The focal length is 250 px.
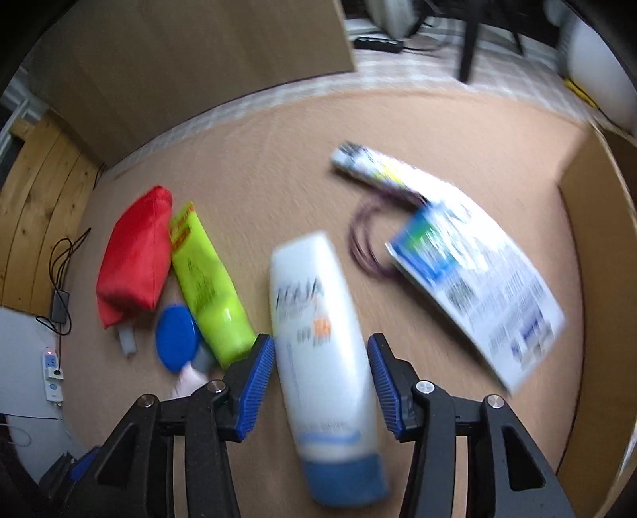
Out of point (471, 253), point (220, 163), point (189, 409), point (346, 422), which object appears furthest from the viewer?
point (220, 163)

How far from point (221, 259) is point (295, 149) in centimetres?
10.3

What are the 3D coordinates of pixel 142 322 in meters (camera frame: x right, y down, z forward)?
(-0.167, 0.047, 0.183)

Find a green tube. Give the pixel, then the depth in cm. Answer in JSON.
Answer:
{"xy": [207, 287], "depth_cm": 14.6}

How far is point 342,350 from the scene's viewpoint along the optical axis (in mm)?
101

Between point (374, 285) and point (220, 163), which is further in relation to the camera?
point (220, 163)

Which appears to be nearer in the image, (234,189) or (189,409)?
(189,409)

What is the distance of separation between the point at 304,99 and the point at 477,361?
25.6cm

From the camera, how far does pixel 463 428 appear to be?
2.40 inches

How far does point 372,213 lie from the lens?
0.14 metres

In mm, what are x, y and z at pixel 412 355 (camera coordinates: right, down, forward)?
(47, 43, 115)

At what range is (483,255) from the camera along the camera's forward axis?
0.348 feet

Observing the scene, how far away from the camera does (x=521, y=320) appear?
0.10 m

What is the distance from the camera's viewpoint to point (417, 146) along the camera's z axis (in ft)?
0.48

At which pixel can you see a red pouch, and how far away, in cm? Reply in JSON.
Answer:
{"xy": [135, 255], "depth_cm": 14.4}

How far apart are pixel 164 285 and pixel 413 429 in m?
0.21

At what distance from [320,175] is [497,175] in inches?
4.95

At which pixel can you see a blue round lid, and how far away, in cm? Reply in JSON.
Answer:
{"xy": [177, 337], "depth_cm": 14.9}

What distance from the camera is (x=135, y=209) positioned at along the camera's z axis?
0.554ft

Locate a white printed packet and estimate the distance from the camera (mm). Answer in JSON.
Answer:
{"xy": [478, 279], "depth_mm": 105}

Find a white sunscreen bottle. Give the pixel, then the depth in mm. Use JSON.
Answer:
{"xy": [323, 327], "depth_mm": 106}

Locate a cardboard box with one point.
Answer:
[597, 255]

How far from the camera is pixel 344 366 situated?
98mm
